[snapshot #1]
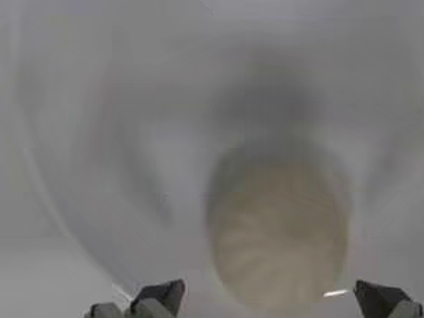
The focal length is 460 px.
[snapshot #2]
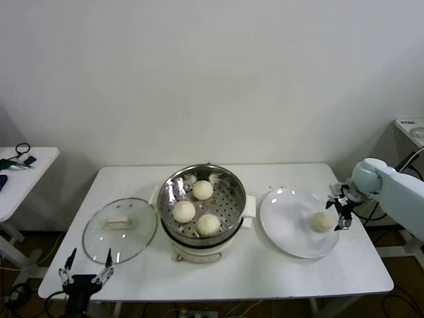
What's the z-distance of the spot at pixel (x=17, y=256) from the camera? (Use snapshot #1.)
~27.5 centimeters
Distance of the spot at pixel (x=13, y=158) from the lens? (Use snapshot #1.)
~27.5 centimeters
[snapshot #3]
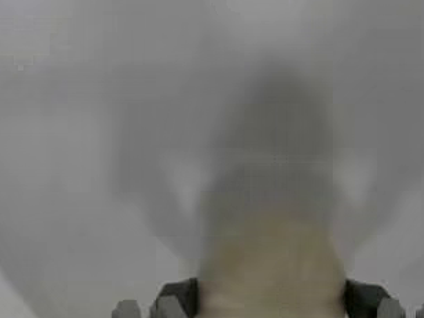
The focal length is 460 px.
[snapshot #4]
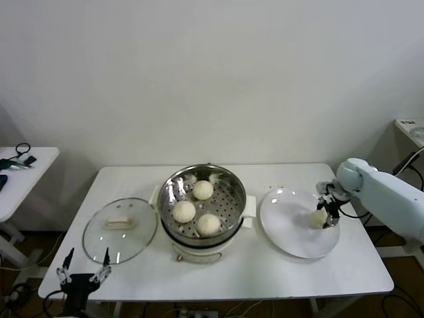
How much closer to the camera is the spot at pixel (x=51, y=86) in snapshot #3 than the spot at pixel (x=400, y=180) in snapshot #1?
4.2 centimeters
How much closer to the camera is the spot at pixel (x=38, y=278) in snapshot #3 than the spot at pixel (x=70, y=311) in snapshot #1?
3.7 centimeters
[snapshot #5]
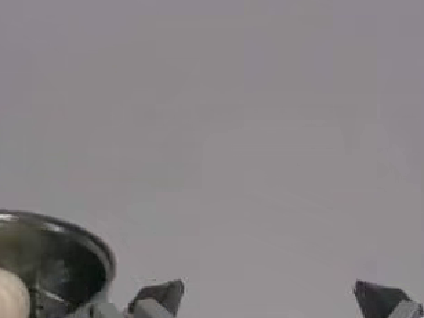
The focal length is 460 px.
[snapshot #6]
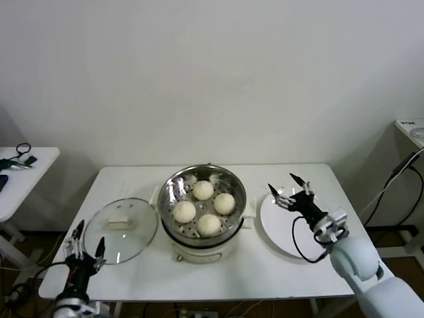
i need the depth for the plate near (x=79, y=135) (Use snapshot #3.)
~24.6 centimeters
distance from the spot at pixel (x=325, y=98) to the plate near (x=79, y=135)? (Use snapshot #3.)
~13.3 centimeters
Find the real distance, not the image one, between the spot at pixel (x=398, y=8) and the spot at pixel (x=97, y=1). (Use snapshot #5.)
~42.5 centimeters
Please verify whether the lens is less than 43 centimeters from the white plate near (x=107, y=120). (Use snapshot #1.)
Yes
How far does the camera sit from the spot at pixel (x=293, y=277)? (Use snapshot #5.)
~56.4 centimeters
